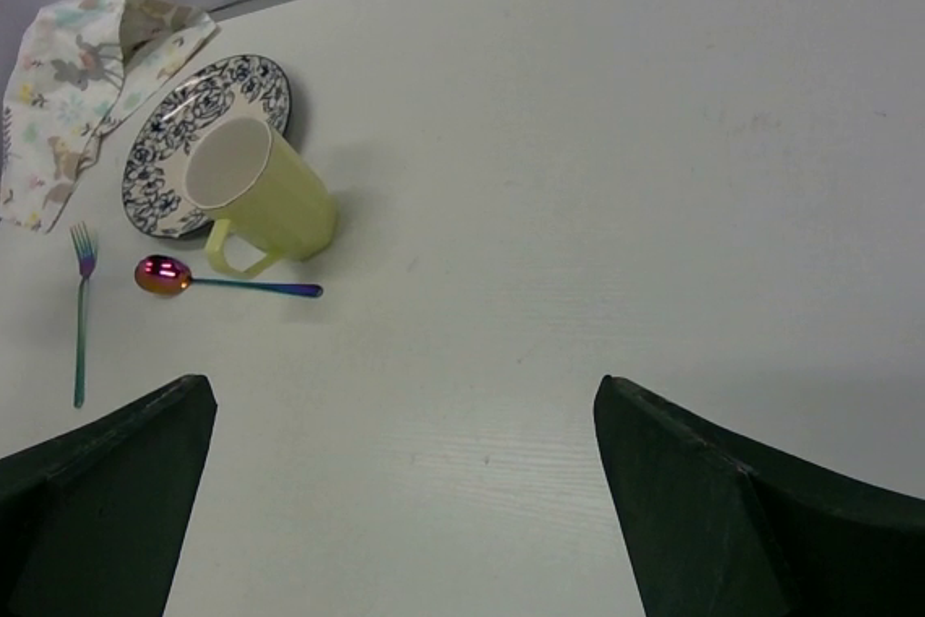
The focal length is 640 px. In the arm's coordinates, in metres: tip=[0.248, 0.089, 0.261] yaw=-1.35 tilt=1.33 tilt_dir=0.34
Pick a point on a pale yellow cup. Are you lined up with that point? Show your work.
Pale yellow cup: at (265, 200)
Where the gripper would land if lowered straight down: (608, 513)
Offset right in the image ≈ -0.195 m
Offset up in the image ≈ 0.214 m
Image right, in the arm's axes = (cos(yaw), sin(yaw)) = (cos(-1.35), sin(-1.35)) = (0.219, -0.976)
Image up, in the arm's axes = (-sin(yaw), cos(yaw)) = (0.976, 0.219)
Move = offset right × image right + offset up × image up = -0.195 × (0.219, -0.976) + 0.214 × (0.976, 0.219) = (0.166, 0.237) m
New position = tip + move = (0.248, 0.089) + (0.166, 0.237) = (0.414, 0.326) m
Length of the move = √(0.166² + 0.237²) = 0.289 m
Lined up (within 0.02 m)? 0.289 ≥ 0.02, so no
